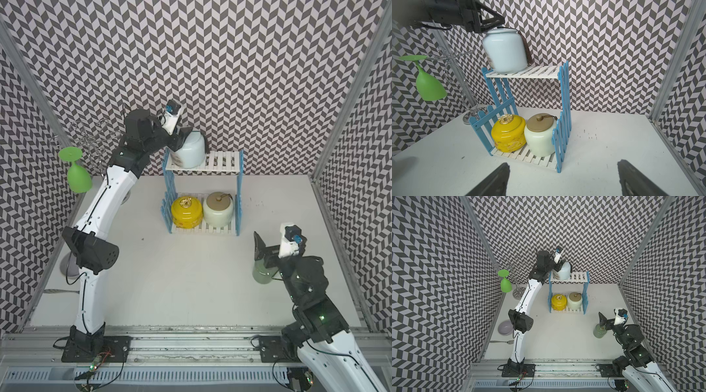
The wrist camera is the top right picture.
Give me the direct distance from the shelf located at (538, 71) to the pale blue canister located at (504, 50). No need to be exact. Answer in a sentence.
A string stretched from the shelf located at (538, 71) to the pale blue canister located at (504, 50) would measure 4 inches.
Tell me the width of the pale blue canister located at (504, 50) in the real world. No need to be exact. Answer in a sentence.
The pale blue canister located at (504, 50) is approximately 5 inches in width.
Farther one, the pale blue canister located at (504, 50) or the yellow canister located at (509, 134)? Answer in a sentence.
As for the pale blue canister located at (504, 50) and the yellow canister located at (509, 134), the farther away is the yellow canister.
